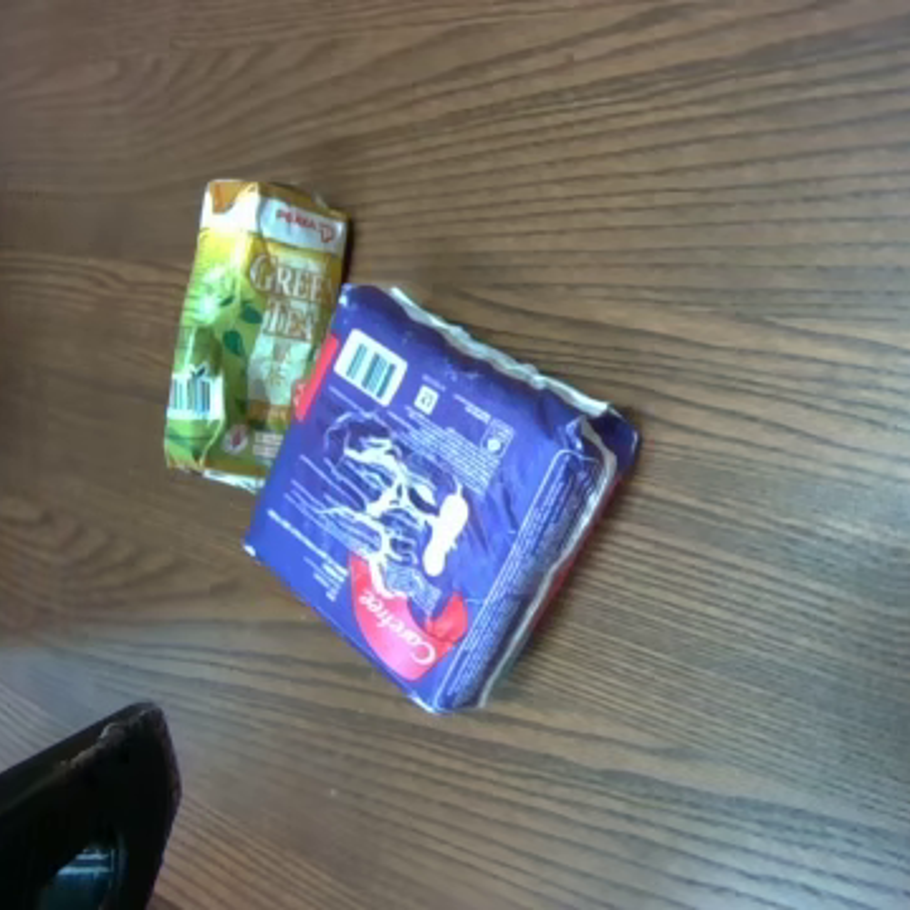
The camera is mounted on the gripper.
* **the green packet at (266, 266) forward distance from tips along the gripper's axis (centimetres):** 29.4
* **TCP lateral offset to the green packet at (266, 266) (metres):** left by 0.136
